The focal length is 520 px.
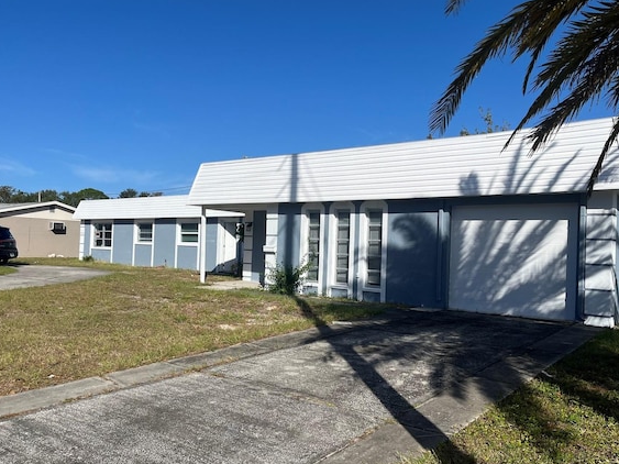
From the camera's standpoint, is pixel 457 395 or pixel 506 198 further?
pixel 506 198

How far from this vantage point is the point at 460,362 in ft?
21.9

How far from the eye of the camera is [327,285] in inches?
546

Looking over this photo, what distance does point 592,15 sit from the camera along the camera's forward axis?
188 inches

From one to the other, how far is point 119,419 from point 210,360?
2200 millimetres

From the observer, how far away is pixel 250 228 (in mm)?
17955

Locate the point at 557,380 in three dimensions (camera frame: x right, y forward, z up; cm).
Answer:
(278, 579, -167)

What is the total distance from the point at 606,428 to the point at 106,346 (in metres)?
5.99

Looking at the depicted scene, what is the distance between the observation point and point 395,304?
12.5 metres

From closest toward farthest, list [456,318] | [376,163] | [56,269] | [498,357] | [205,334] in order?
[498,357]
[205,334]
[456,318]
[376,163]
[56,269]

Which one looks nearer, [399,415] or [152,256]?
[399,415]

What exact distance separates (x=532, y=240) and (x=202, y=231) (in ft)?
32.6

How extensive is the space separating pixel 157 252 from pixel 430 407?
73.6ft

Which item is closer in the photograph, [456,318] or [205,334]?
[205,334]

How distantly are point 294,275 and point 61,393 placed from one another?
931 cm

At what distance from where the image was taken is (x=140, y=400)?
195 inches

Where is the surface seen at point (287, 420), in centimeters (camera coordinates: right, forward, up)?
(-19, 447, -163)

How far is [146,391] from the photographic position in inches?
206

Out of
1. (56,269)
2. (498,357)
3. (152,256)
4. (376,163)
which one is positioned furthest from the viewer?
(152,256)

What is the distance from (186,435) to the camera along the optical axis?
409 cm

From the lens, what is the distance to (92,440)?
13.0 feet

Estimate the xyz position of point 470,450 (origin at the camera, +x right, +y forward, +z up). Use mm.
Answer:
(1203, 3866, -1635)

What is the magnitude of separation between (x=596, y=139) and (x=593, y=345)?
4.01m
